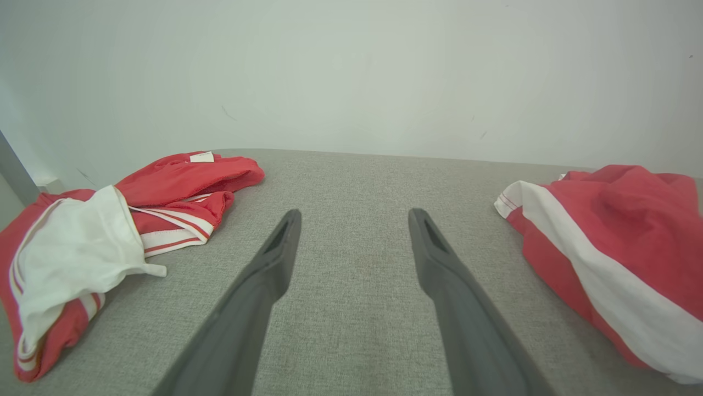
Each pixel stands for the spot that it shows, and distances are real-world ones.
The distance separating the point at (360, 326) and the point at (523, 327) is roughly 12.3 cm.
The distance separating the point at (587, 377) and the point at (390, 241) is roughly 17.4 cm.
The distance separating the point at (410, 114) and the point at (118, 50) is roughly 66.1 cm.
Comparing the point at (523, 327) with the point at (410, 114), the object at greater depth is the point at (410, 114).
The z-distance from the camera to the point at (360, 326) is 19.6 cm.
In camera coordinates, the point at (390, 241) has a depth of 26.2 cm.
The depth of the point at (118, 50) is 55.2 cm.
